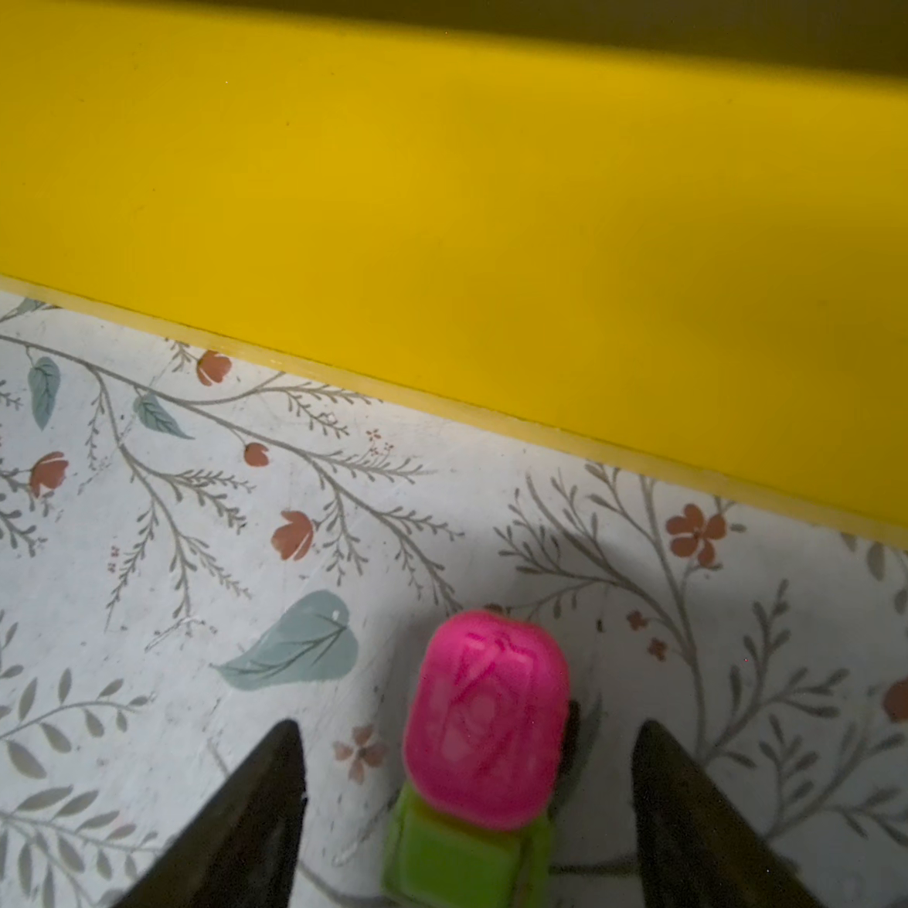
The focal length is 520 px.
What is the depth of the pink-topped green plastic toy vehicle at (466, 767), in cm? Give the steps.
Real size ≈ 2.6 cm
Edge pixels: (404, 759), (555, 780)
Size in the image = √((555 - 404)² + (780 - 759)²) = 152 px
Depth = focal length × real size / size in the image = 520 × 2.6 / 152 = 8.9 cm
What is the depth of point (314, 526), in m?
0.131
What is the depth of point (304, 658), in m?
0.121
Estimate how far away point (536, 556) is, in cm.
12.1
